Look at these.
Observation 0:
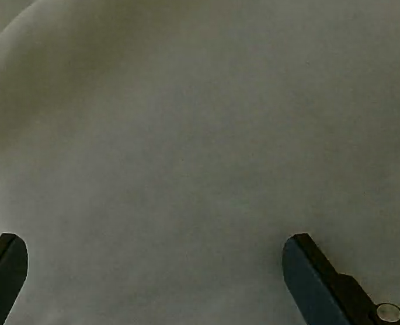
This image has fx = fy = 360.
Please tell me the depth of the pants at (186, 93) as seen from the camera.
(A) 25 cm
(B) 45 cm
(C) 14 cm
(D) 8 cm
C

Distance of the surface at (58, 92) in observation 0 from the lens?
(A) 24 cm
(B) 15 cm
B

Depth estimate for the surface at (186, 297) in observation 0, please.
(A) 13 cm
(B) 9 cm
A

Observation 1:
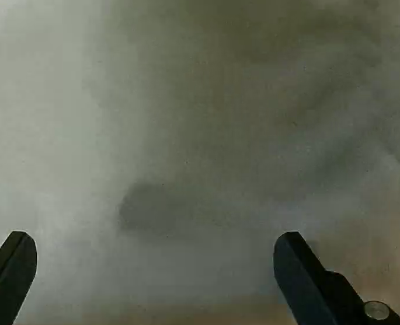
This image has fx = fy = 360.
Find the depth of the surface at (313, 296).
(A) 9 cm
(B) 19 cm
A

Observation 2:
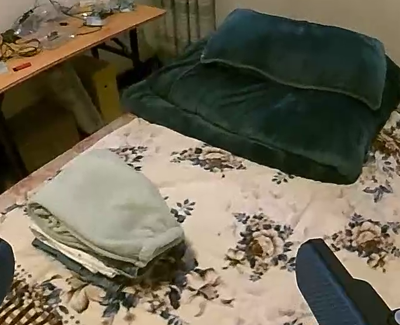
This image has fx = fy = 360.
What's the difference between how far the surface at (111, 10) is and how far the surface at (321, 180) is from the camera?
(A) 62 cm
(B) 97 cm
A

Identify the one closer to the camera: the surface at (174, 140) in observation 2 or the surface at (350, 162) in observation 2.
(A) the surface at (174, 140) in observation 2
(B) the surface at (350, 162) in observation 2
B

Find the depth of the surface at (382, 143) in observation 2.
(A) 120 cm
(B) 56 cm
A

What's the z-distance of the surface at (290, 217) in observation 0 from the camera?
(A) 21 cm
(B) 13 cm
B

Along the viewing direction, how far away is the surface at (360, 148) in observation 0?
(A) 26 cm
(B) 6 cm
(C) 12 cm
C

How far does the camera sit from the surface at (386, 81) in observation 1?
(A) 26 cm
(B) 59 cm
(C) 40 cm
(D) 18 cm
D

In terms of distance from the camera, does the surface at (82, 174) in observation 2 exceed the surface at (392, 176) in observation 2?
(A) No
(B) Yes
A

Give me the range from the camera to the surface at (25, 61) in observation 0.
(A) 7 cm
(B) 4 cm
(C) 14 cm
C

